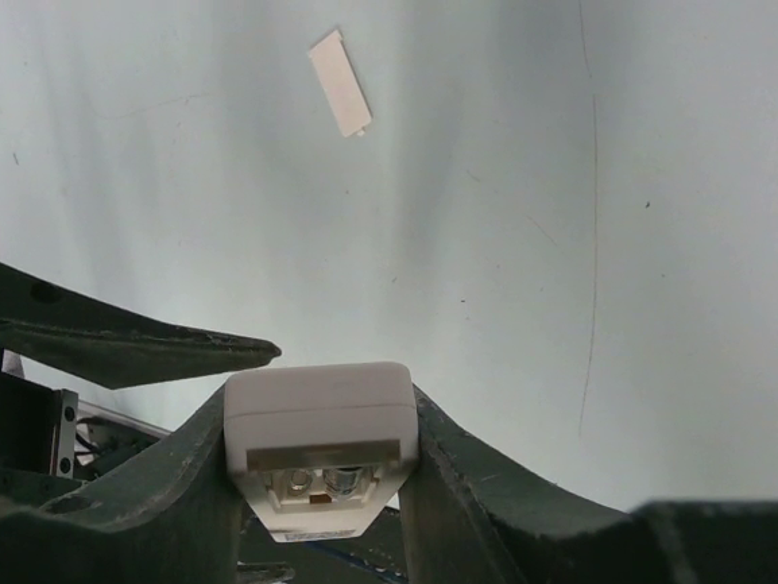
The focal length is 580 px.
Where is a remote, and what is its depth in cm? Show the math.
Pixel: (321, 418)
Edge pixels: (227, 459), (418, 445)
Span in the image = √((418 − 227)² + (459 − 445)²) = 192 px
Physical span ≈ 3.4 cm
Distance = focal length × physical span / span in the image = 580 × 3.4 / 192 = 10.3 cm
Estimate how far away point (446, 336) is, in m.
0.38
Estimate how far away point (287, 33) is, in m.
0.39
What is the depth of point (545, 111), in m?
0.31
